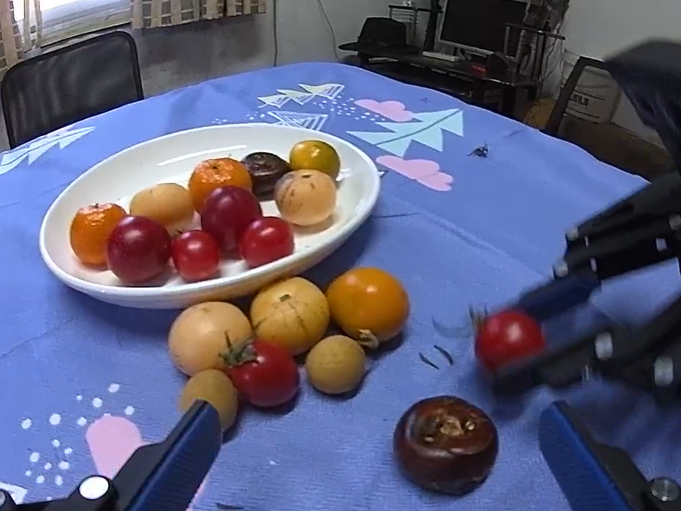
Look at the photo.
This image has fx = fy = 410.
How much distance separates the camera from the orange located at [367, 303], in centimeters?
19.4cm.
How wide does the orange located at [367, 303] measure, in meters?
0.038m.
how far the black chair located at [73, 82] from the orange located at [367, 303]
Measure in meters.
1.162m.
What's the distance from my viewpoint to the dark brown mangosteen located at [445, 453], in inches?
5.6in.
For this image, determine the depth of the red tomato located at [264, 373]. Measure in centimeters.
16.3cm.
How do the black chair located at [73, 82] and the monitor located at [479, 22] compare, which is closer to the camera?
The black chair.
